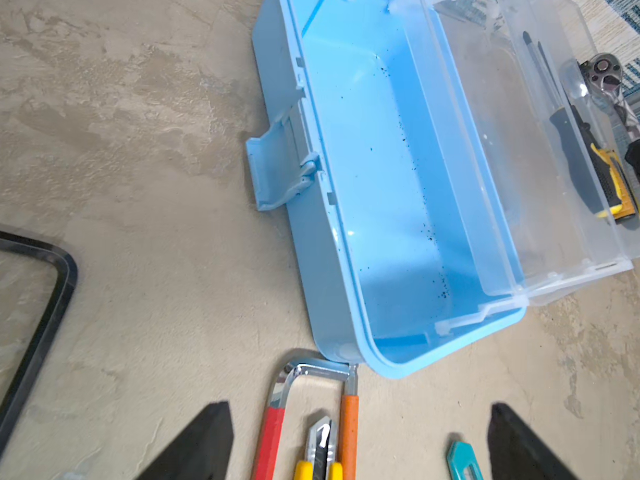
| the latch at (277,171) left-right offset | 49 millimetres to the left |
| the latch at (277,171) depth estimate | 228 millimetres |
